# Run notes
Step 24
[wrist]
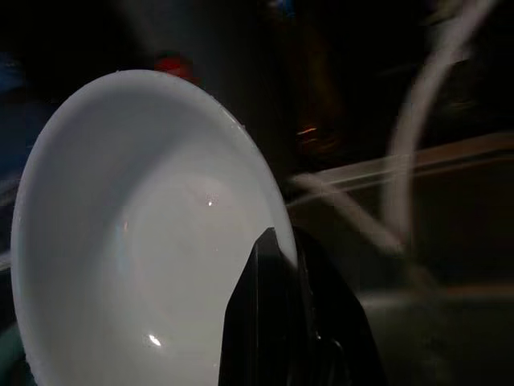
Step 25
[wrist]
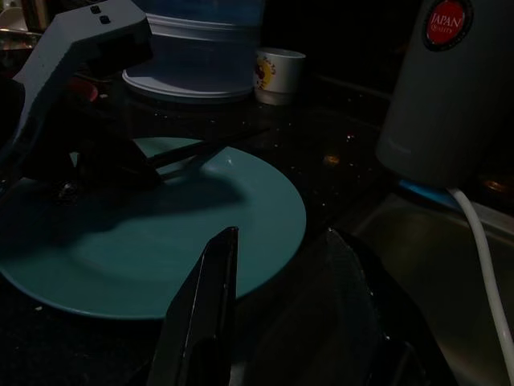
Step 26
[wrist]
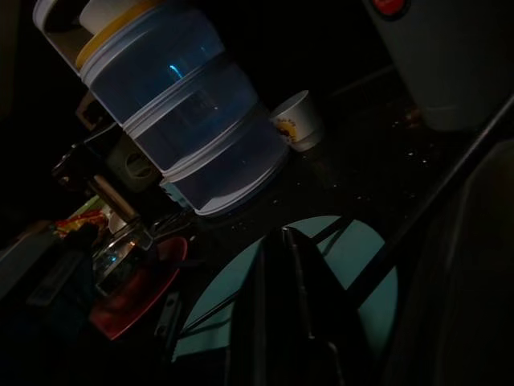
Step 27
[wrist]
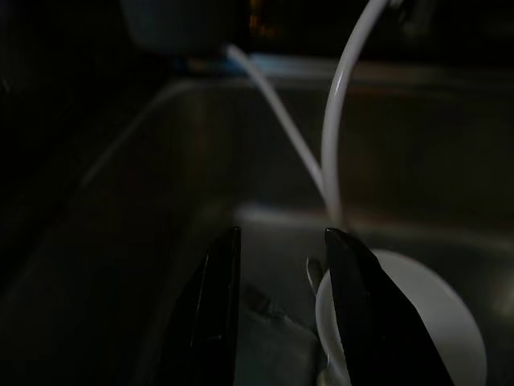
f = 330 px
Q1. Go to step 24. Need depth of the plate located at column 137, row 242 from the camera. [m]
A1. 0.15 m.

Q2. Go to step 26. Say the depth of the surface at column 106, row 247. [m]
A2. 0.57 m.

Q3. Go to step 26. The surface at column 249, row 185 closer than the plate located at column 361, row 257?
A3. No.

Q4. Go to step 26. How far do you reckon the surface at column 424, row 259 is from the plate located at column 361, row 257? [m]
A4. 0.05 m.

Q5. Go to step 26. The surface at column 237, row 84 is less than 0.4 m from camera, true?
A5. No.

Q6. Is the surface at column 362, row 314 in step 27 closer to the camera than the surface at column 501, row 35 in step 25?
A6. Yes.

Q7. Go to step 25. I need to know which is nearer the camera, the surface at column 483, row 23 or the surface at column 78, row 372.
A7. The surface at column 78, row 372.

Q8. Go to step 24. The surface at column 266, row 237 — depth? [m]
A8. 0.09 m.

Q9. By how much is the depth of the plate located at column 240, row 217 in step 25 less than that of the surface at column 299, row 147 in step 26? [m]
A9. 0.32 m.

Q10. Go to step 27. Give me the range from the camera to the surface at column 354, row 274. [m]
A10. 0.08 m.

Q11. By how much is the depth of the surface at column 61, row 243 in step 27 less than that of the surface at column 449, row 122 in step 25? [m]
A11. 0.13 m.

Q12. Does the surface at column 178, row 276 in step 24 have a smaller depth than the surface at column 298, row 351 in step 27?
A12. Yes.

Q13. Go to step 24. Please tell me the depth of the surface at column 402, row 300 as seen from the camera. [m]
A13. 0.42 m.

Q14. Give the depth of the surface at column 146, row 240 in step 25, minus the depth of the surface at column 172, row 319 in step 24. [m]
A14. 0.08 m.

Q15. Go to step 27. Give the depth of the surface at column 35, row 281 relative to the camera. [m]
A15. 0.18 m.

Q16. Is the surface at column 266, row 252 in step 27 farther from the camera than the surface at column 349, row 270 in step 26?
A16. Yes.

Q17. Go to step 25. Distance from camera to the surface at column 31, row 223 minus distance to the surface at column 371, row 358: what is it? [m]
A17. 0.14 m.

